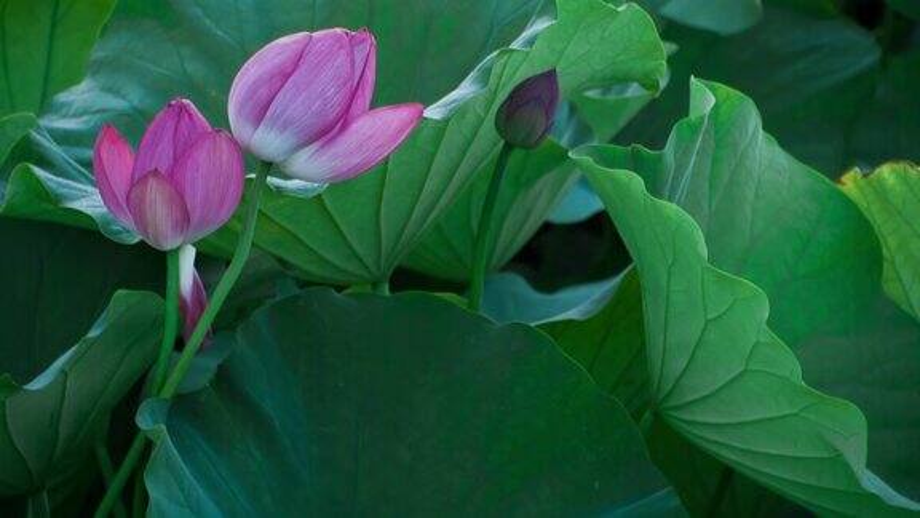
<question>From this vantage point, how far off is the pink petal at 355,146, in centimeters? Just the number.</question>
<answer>172.2</answer>
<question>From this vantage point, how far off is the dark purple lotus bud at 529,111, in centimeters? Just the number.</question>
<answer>187.2</answer>
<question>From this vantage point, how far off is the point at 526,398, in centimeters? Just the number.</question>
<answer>183.9</answer>
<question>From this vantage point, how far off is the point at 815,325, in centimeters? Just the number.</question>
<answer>201.5</answer>
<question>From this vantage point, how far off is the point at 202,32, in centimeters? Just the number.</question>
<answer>211.2</answer>
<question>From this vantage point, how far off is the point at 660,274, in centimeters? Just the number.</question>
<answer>182.8</answer>
